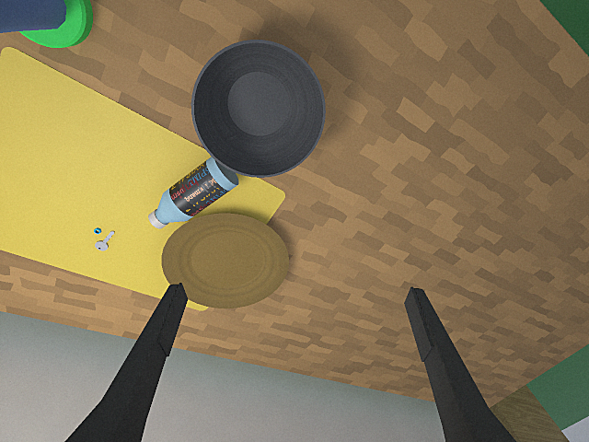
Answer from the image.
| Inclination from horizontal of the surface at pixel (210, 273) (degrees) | 0 |
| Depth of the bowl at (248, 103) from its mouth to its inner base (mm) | 64 |
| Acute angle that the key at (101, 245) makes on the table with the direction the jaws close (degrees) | 54 |
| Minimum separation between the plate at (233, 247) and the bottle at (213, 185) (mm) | 11 |
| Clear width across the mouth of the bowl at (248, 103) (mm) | 164 |
